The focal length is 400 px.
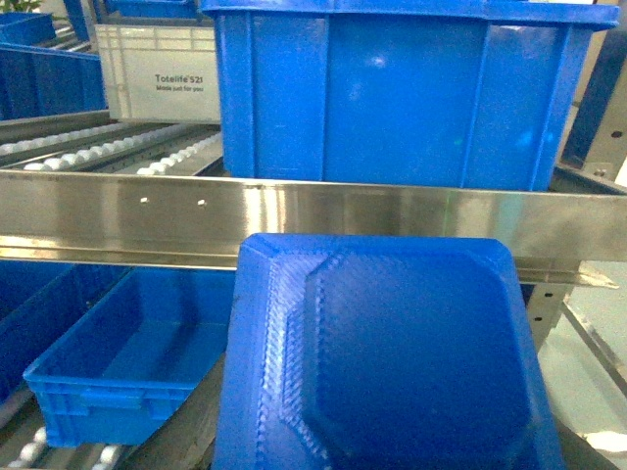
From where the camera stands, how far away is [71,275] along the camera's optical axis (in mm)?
1040

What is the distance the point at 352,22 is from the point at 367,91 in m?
0.056

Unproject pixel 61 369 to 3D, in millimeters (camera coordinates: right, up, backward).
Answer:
(-488, -232, -739)

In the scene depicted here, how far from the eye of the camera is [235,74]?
0.348 m

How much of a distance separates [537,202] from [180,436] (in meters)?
0.385

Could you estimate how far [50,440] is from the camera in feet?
2.350

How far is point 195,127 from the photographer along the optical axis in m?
1.015

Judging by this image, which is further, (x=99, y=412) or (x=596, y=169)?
(x=99, y=412)

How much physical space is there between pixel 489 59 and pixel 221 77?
0.233 m

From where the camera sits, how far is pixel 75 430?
2.312 ft

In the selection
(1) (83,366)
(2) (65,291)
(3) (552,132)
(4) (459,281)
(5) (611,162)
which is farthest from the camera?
(2) (65,291)

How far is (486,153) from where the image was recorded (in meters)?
0.365

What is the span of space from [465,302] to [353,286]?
2.0 centimetres

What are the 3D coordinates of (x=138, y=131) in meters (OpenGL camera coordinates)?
(-0.473, 0.297, -1.019)

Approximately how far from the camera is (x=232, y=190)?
37.6 centimetres

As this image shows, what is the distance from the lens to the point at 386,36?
32.8cm

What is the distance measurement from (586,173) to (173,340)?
951 millimetres

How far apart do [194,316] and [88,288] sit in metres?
0.332

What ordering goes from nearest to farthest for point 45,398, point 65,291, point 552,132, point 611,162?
1. point 552,132
2. point 611,162
3. point 45,398
4. point 65,291

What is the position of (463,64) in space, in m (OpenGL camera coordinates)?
(0.120, 0.155, -0.334)

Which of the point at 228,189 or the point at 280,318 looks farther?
the point at 228,189

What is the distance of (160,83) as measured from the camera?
972 millimetres

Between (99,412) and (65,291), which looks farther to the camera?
(65,291)
